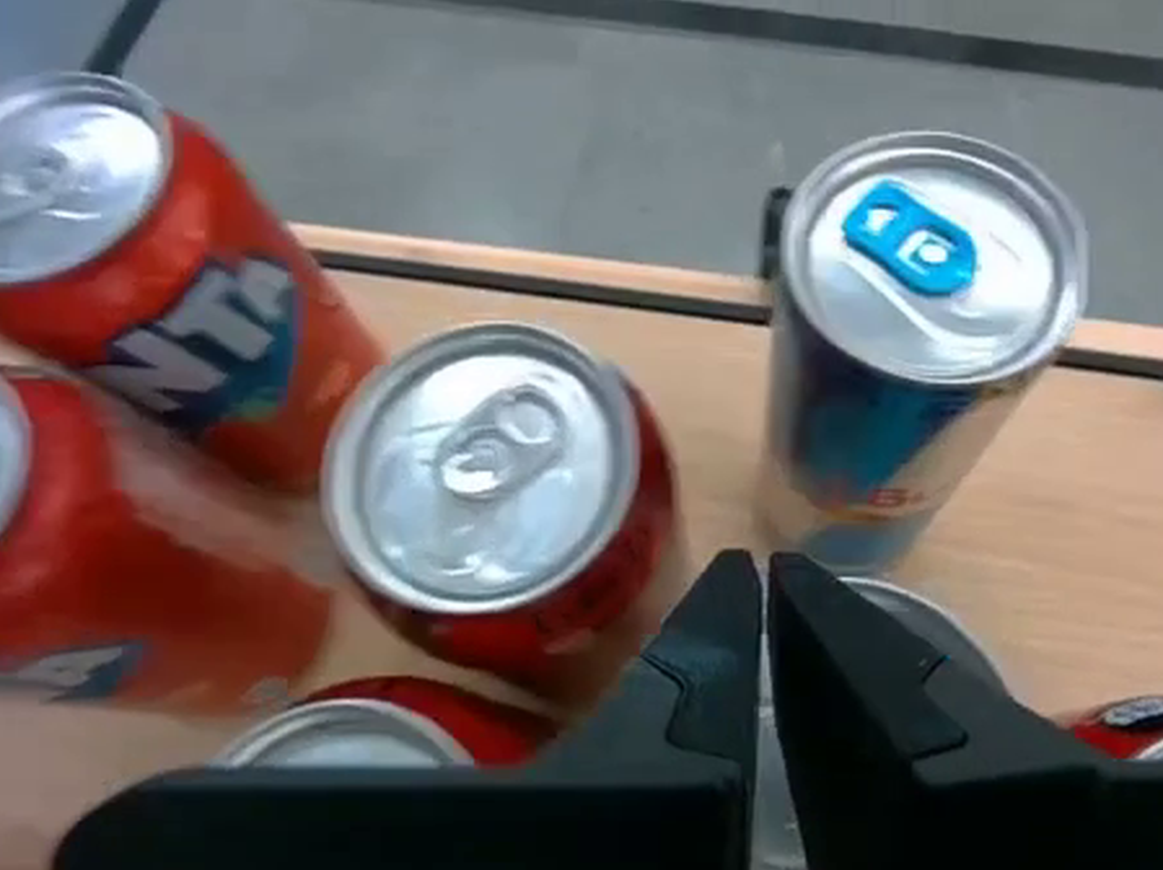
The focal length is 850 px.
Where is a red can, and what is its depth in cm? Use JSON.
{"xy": [89, 570], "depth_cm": 15.9}
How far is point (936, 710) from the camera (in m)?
0.065
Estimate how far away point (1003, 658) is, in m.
0.249
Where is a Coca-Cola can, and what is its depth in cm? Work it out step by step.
Location: (498, 469)
Edges: (416, 644), (603, 364)
Size in pixels = sqrt((603 - 416)**2 + (644 - 364)**2) = 337 px
True size ~ 5.8 cm
Depth = focal length * true size / size in pixels = 850 * 5.8 / 337 = 14.6 cm
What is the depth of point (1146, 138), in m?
1.356
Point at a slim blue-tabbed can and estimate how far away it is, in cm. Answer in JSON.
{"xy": [936, 236], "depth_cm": 14.5}
